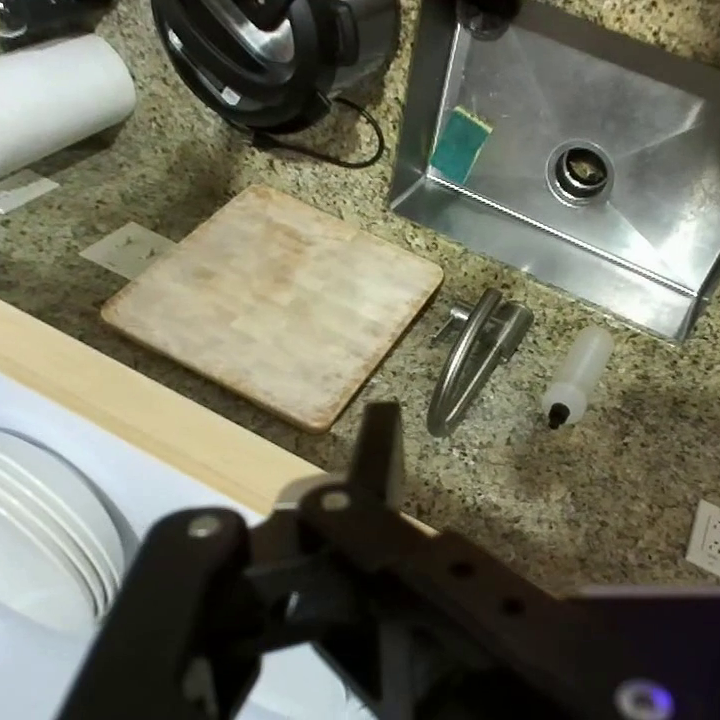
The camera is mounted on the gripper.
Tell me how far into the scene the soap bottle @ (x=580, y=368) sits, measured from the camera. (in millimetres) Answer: Roughly 1082 millimetres.
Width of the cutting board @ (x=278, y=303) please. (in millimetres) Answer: Looks like 372 millimetres.
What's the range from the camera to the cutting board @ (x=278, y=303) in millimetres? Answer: 1098 millimetres.
